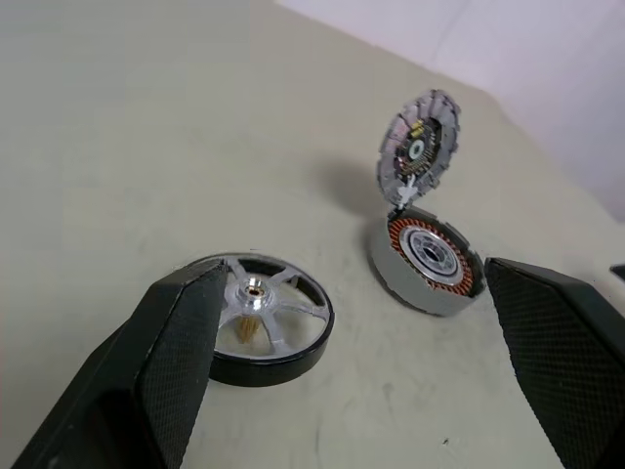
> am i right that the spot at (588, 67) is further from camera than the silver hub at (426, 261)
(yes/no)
Yes
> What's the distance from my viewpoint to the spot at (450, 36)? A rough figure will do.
Estimated at 77 cm.
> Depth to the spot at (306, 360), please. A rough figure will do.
17 cm.
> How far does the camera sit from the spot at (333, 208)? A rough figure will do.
Looks like 30 cm.
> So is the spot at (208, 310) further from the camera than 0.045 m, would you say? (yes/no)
Yes
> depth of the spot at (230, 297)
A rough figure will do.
Approximately 18 cm.
